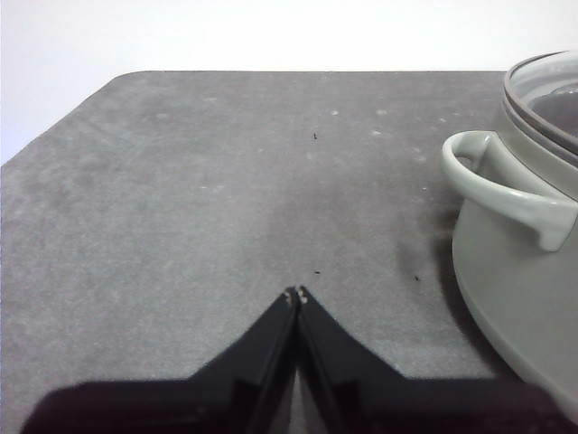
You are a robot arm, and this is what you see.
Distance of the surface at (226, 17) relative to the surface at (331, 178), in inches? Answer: 16.8 inches
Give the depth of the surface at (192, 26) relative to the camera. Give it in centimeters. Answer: 69.9 centimeters
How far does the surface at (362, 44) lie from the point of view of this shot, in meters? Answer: 0.714 meters
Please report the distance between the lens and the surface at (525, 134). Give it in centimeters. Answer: 19.5 centimeters
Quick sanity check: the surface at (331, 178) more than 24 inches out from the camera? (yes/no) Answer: no
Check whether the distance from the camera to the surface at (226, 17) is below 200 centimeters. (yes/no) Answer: yes
